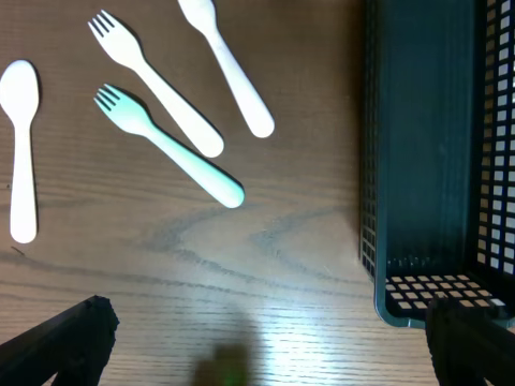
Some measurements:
1. Is the white fork @ (117, 41) less than 0.2m away from the gripper tips or not? Write 1 for yes and 0 for no.
0
2. How far must the jaws travel forward to reach the level of the white handle @ (201, 132)?
Around 0.229m
3. For this frame, decide whether the end effector is aligned with the white handle @ (201, 132) to within 0.04m. Write 1 for yes and 0 for no.
0
4. Say the move that gets the fingers lined up with the white spoon @ (19, 94).
0.215m to the left and 0.017m up
